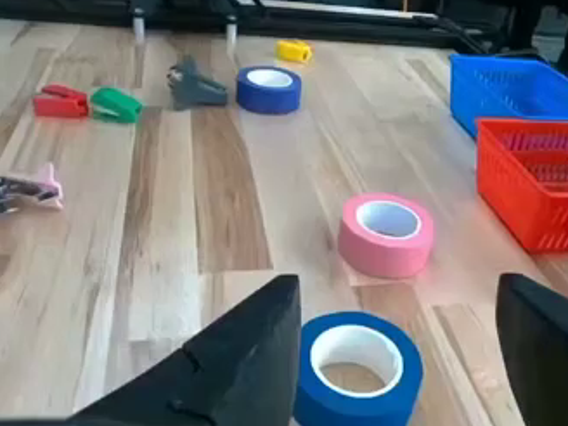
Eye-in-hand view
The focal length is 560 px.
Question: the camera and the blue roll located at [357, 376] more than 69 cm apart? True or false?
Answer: false

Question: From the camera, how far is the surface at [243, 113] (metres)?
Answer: 0.52 m

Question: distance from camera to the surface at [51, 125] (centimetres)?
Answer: 47 cm

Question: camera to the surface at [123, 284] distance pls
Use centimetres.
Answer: 33 cm

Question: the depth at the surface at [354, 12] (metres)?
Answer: 0.80 m

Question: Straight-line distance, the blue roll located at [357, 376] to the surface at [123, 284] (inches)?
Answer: 6 in

